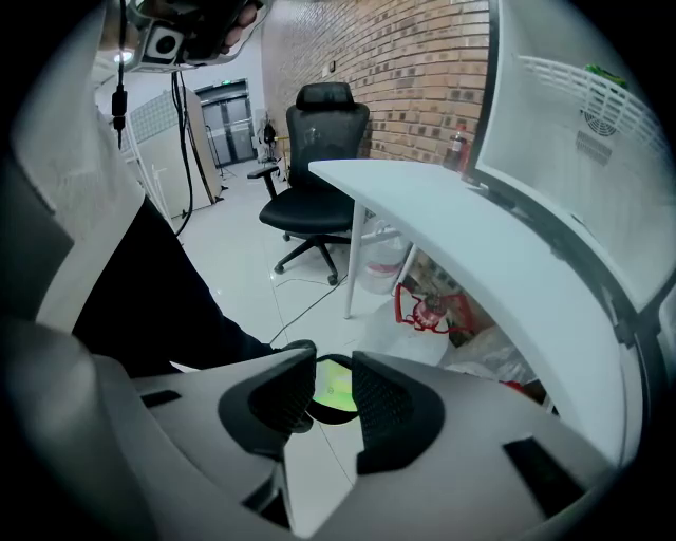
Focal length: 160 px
**Question:** The surface at (335, 237) is how far from the camera?
Options: 1.203m | 2.383m | 0.607m
**Answer:** 1.203m

**Question:** The surface at (261, 215) is how far from the camera?
Options: 1.823m | 0.782m | 1.194m | 2.783m
**Answer:** 0.782m

**Question:** The black office chair seen at (325, 140) is how far from the camera?
Options: 0.315m | 0.509m | 0.822m
**Answer:** 0.822m

